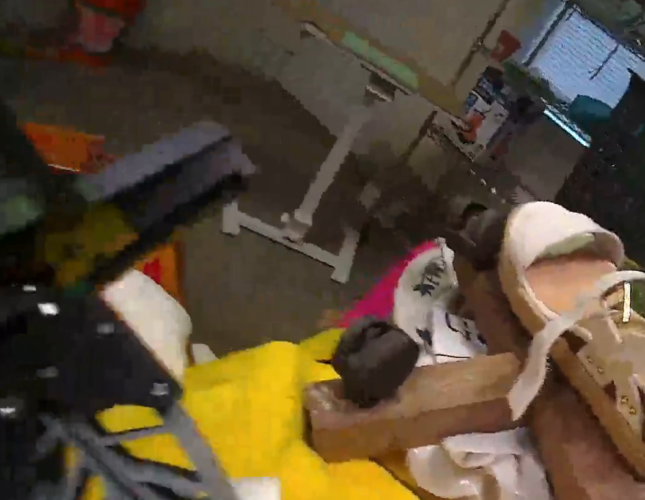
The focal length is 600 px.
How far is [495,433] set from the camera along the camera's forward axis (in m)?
0.376

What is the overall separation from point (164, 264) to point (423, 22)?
2807 mm

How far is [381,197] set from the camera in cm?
285.2

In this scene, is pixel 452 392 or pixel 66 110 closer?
pixel 452 392

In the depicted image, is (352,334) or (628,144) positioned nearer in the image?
(352,334)

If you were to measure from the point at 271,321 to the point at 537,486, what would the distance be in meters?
1.581

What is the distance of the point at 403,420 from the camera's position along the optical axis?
0.360 m

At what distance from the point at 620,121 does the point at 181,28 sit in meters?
2.899

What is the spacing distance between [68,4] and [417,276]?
2672 millimetres

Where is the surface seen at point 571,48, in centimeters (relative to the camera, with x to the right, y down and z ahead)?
(98.7, -85.9, 237.8)

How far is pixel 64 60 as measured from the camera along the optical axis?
2.652 m

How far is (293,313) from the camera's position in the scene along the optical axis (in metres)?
1.982

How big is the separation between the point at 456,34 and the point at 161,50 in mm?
1453

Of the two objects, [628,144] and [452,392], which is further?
[628,144]

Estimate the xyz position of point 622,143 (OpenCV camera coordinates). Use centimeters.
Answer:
(35.0, -13.9, 67.4)

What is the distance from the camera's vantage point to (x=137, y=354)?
148 millimetres

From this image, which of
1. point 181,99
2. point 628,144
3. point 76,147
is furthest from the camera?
point 181,99

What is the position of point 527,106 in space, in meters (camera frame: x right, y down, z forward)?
(0.789, -0.596, 2.345)

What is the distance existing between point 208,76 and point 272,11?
22.76 inches

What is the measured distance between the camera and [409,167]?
2.852 meters

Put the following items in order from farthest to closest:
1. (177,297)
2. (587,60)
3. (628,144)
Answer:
(587,60)
(628,144)
(177,297)

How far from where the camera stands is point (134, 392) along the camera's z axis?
0.148 metres

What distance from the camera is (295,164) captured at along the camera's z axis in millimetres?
2861
